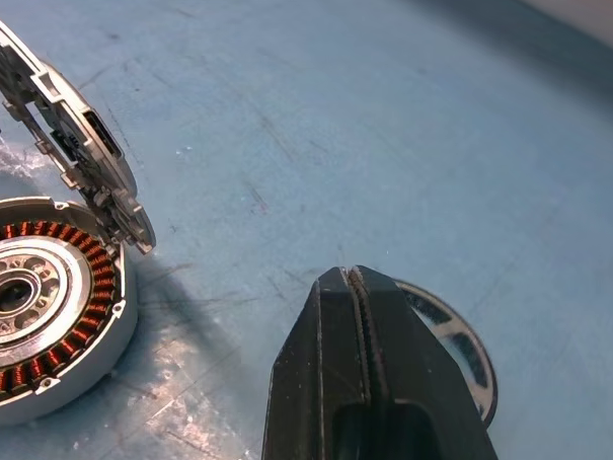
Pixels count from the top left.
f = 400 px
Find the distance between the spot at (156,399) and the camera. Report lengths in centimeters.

16.4 centimeters

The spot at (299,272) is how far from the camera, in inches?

9.0 inches

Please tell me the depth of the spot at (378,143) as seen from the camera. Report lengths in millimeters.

310 millimeters

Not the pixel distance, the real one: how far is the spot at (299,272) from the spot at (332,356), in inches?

6.4 inches

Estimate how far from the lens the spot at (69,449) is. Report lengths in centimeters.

15.2 centimeters

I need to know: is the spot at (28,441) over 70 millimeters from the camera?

yes

